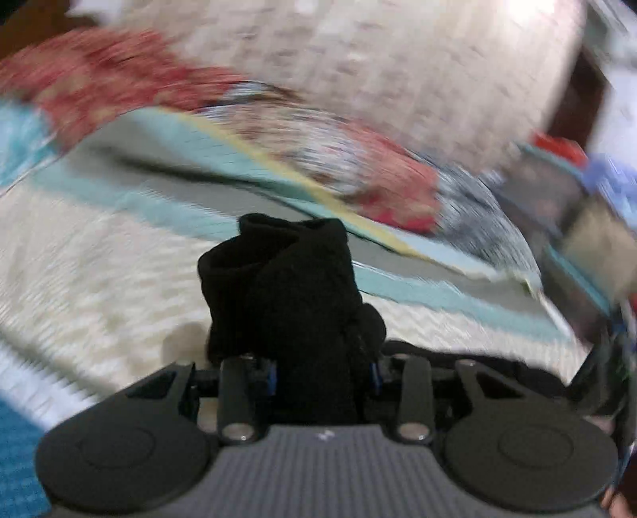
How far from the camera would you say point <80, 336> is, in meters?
0.191 m.
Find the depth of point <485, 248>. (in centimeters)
82.9 cm.
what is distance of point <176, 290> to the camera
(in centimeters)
29.3 cm.
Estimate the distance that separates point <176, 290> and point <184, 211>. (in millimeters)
205 mm.
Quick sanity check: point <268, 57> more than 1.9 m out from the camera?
No.
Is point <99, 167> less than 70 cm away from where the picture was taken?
Yes.
